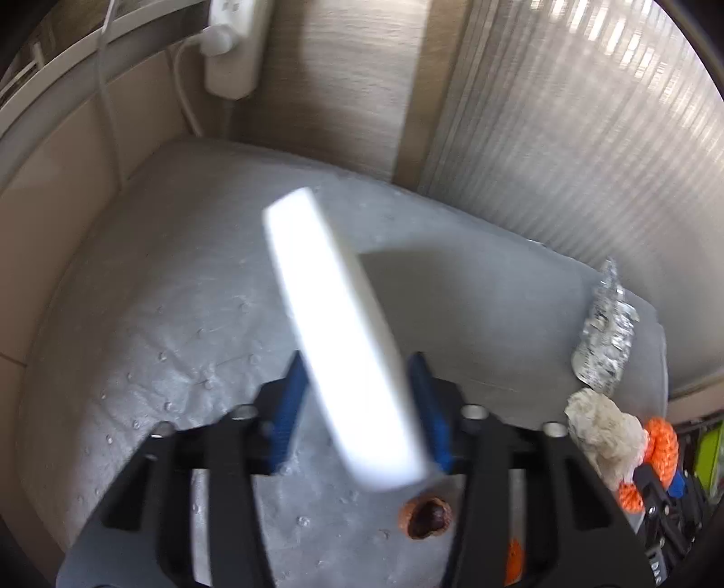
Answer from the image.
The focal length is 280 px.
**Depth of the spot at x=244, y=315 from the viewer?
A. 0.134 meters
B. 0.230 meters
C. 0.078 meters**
A. 0.134 meters

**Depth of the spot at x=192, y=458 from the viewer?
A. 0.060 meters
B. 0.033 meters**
A. 0.060 meters

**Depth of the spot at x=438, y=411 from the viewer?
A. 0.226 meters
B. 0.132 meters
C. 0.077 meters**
C. 0.077 meters

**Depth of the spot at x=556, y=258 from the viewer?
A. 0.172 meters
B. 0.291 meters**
A. 0.172 meters

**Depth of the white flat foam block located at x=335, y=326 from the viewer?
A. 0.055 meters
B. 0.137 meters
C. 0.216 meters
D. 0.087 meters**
D. 0.087 meters

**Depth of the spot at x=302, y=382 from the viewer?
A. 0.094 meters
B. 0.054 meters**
A. 0.094 meters

